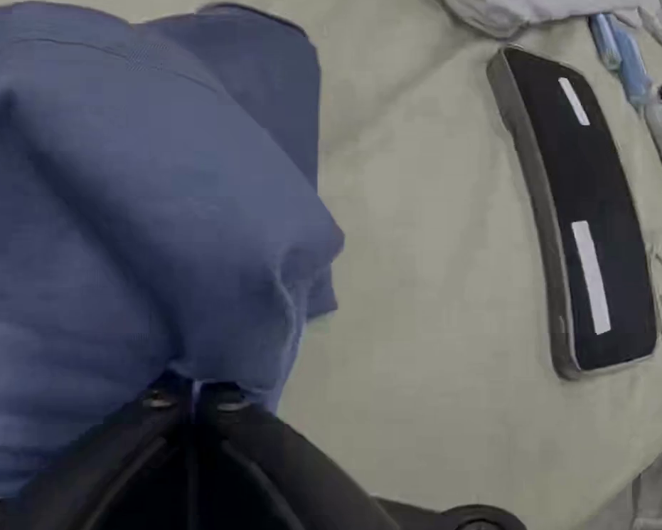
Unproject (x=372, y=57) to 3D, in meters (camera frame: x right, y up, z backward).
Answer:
(0.024, 0.093, -0.172)

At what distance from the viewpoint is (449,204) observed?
0.17 meters

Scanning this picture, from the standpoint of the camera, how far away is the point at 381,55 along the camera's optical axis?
17.4 cm

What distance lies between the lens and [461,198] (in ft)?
0.55

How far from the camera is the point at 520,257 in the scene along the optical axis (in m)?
0.17

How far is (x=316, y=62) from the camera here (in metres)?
0.17

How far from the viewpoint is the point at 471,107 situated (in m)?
0.18

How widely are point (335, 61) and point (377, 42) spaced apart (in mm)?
29

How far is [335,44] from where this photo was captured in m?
0.17

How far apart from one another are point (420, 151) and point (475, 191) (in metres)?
0.03

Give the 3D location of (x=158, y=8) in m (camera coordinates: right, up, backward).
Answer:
(-0.071, 0.115, -0.144)

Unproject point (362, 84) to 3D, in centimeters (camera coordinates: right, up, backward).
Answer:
(1.7, 7.6, -16.6)

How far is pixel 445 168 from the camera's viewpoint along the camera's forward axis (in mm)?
168

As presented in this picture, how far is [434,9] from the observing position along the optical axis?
200mm
